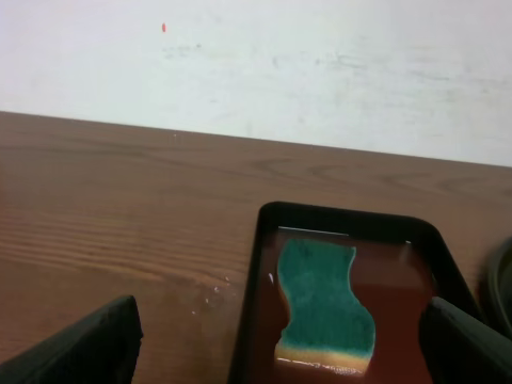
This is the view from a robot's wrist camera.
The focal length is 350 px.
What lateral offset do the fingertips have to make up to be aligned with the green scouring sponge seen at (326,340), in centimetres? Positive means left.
-3.3

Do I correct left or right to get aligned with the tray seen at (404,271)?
right

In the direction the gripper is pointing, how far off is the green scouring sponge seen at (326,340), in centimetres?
10.4

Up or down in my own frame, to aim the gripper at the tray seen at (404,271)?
down

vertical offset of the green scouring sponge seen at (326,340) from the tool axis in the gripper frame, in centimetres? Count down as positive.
13.1

